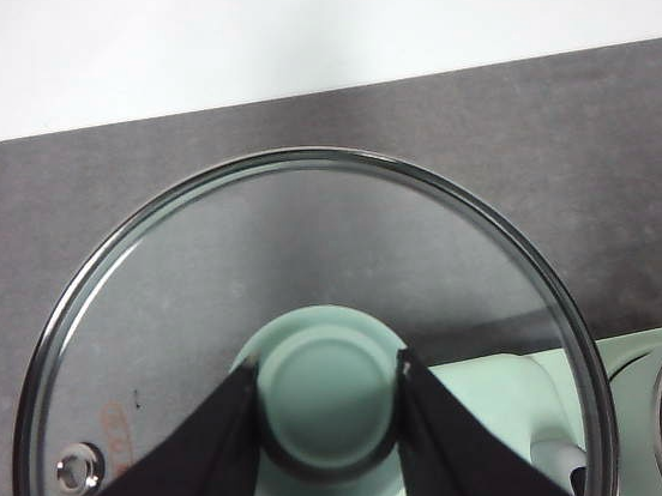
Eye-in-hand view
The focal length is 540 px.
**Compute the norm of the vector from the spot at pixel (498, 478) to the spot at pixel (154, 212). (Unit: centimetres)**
approx 13.2 centimetres

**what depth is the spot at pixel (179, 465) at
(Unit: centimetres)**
The camera is 7.9 centimetres from the spot at pixel (179, 465).

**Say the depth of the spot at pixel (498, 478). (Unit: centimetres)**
That's 7.4 centimetres.

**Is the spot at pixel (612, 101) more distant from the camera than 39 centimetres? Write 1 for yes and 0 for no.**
1

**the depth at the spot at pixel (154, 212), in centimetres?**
I'd estimate 17.1 centimetres.

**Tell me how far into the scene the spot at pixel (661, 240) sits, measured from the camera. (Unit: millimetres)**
Its depth is about 504 millimetres.

